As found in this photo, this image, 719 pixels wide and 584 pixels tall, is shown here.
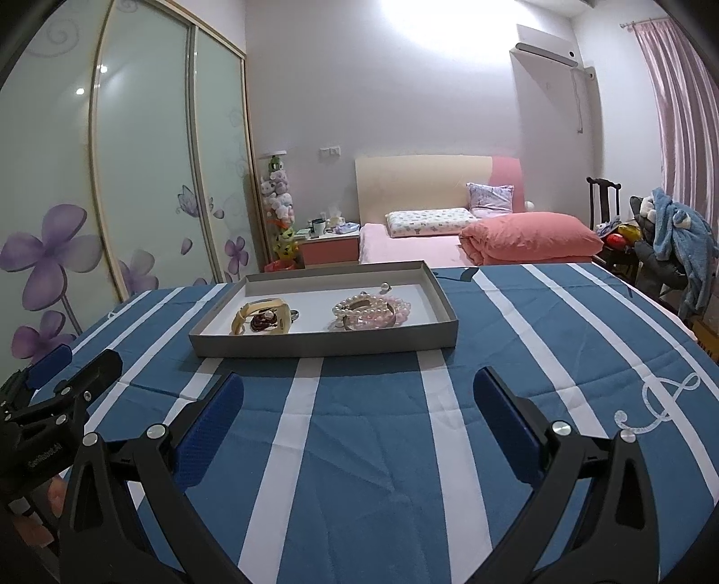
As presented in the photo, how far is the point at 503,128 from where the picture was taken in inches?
74.94

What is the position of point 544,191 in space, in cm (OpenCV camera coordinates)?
(176.7, -95.9, 208.8)

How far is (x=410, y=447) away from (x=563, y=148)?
3.02 meters

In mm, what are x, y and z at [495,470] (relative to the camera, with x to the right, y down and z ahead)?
(98, 129, 151)

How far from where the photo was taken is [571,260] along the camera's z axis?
3.482 feet

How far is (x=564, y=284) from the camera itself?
39.9cm

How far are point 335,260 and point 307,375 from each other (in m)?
1.86

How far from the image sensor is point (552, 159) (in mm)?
1956

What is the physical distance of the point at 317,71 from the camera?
1782mm

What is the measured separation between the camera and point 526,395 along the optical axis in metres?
0.21

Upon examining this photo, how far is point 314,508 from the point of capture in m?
0.14

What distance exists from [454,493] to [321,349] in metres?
0.20

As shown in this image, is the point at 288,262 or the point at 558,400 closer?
the point at 558,400

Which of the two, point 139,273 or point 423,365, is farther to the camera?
point 139,273

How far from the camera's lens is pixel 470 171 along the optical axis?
2031 mm

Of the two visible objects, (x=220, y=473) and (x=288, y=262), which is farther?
(x=288, y=262)

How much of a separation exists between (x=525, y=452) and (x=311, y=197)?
238.3 cm
